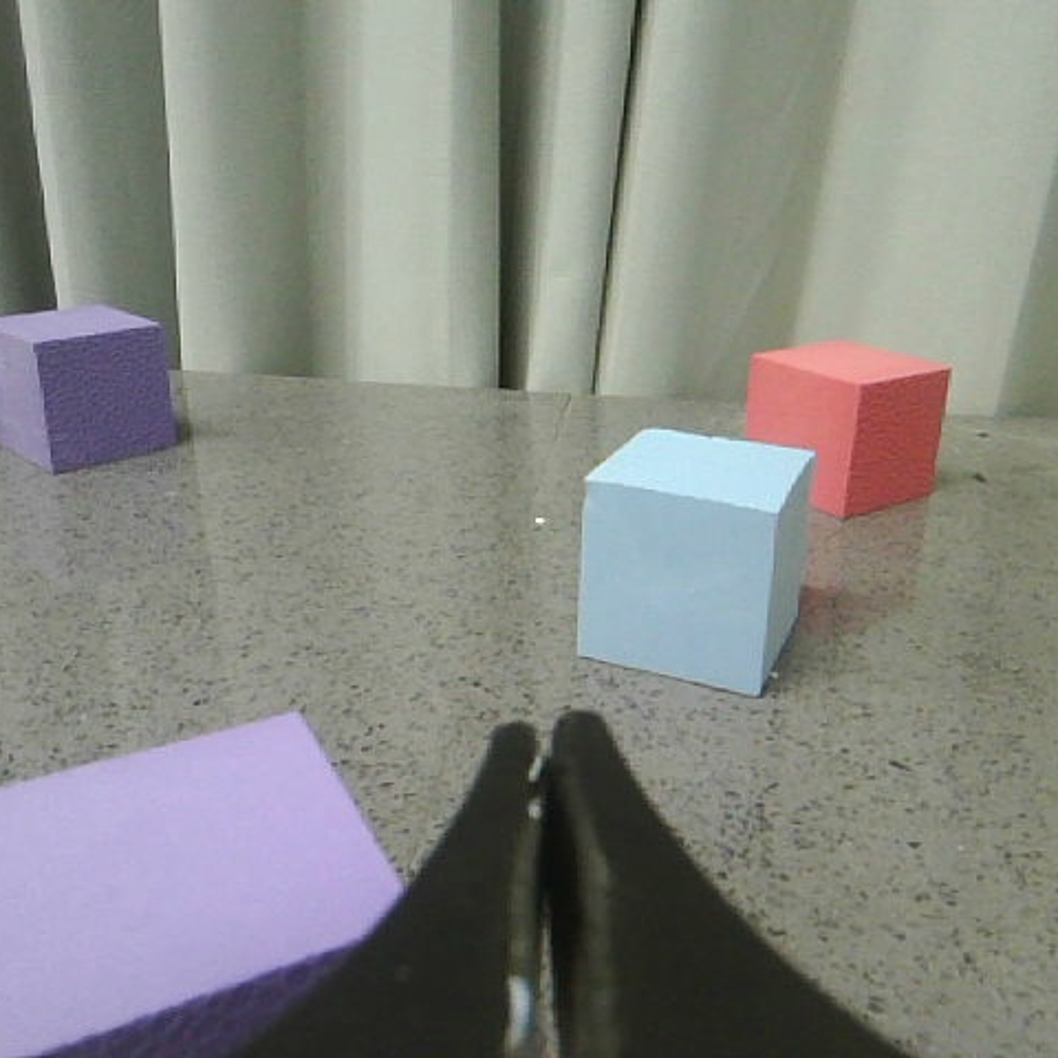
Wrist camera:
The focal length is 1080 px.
Prompt: Is the pink cube at (865, 406)'s width under 40 millimeters?
A) No B) Yes
Response: A)

Prompt: what is distance of the pink cube at (865, 406) to the camera
A) 848 millimeters B) 450 millimeters
Response: B)

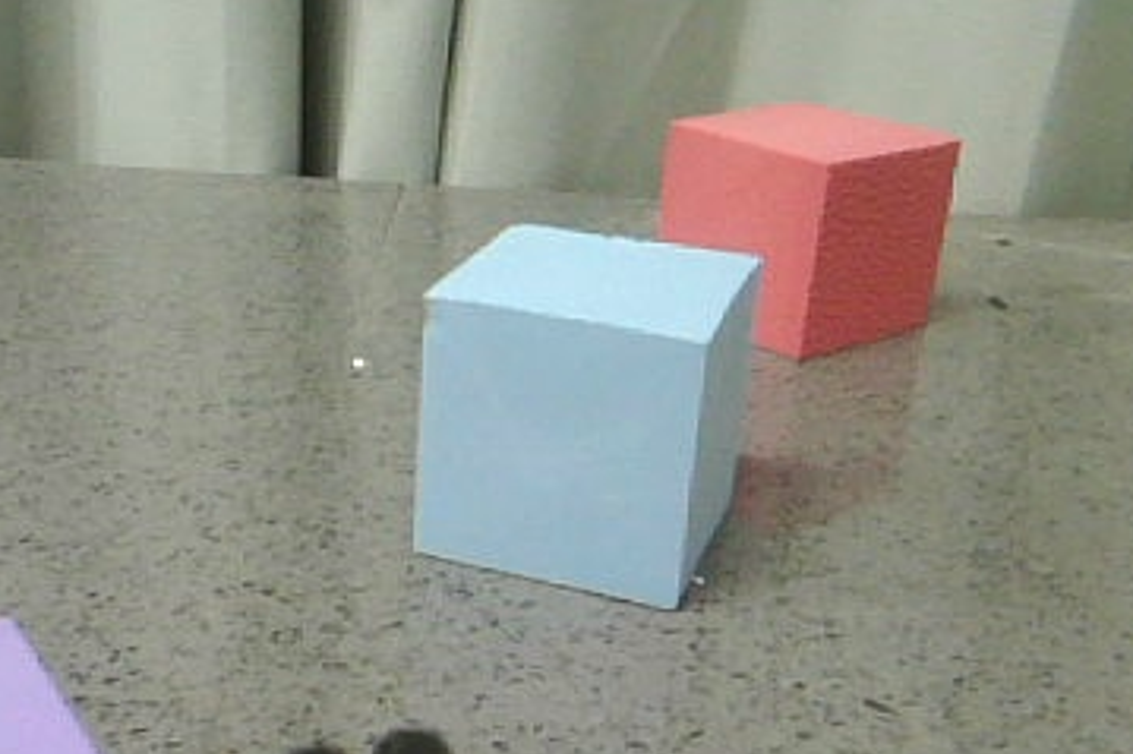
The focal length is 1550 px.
Prompt: what is distance of the pink cube at (831, 194) to the camera
A) 1389 millimeters B) 782 millimeters C) 248 millimeters D) 440 millimeters
Response: D)

